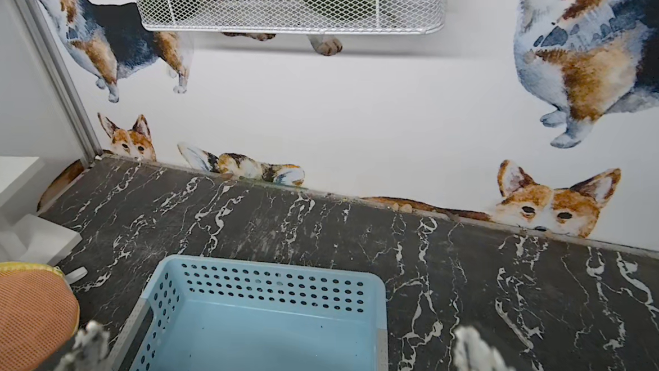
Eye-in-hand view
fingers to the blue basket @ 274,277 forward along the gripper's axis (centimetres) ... 30
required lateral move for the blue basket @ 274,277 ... left
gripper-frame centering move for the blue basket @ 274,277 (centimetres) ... 2 left and 29 down
